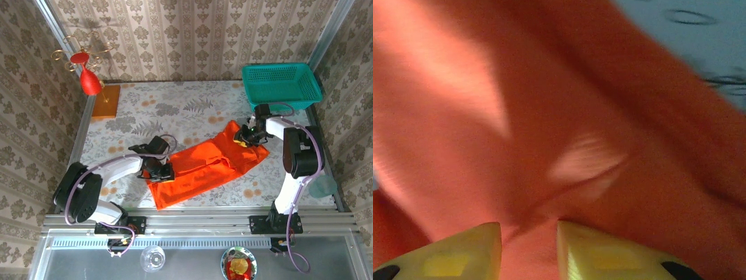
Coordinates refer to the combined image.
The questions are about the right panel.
distance from camera to the blurred cloth near (510, 138), in meters? Number only. 0.09
pointing line of jaws within 0.02 m of the blurred cloth near (510, 138)
(yes/no) No
